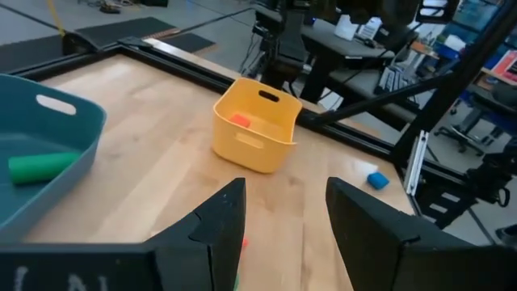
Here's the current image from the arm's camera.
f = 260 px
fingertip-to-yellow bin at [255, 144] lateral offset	left: 1.9cm
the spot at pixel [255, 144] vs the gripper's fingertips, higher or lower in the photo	higher
